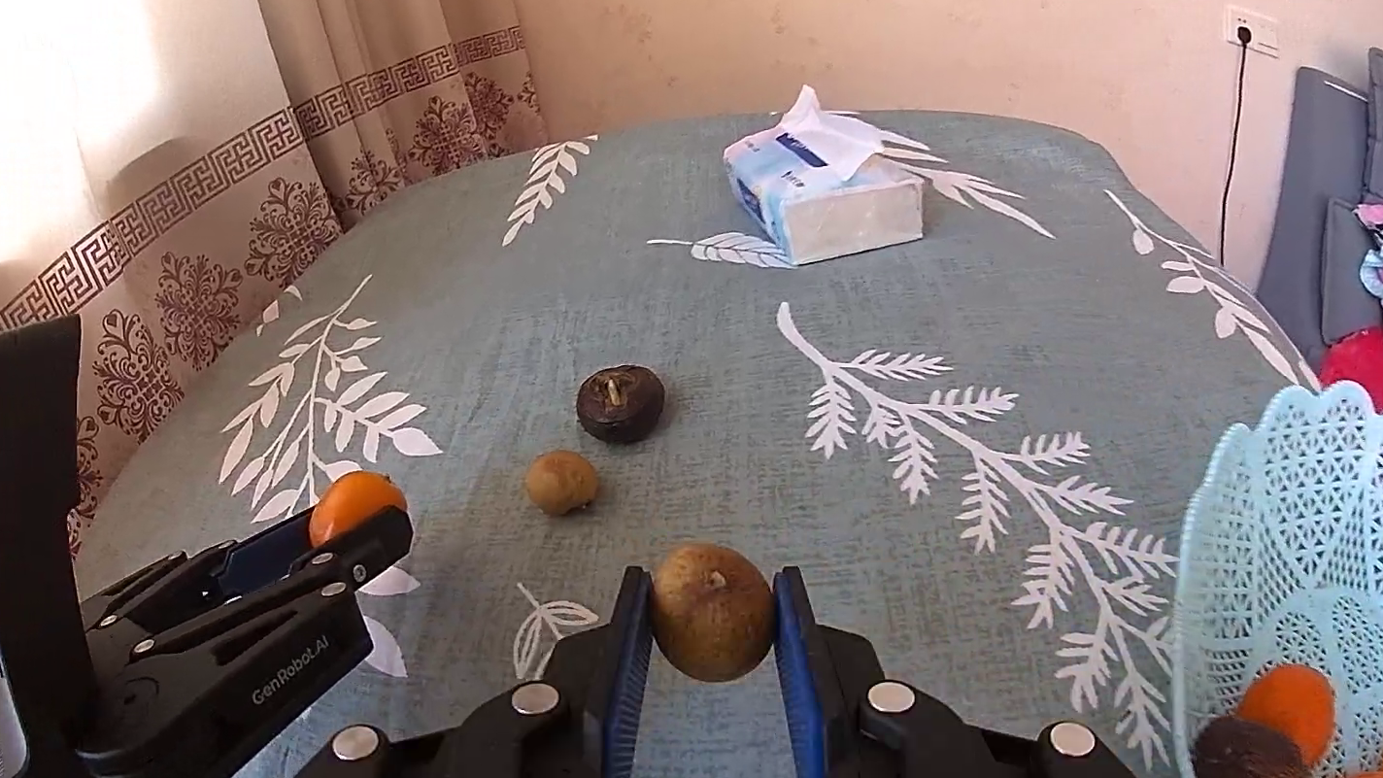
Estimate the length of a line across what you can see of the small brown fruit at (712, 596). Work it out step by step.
Real size ~ 2.9 cm
Edges: (711, 543), (714, 683)
Size in the image = sqrt((714 - 711)**2 + (683 - 543)**2) = 140 px
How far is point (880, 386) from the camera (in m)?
0.259
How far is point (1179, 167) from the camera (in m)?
0.890
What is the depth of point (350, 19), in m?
0.492
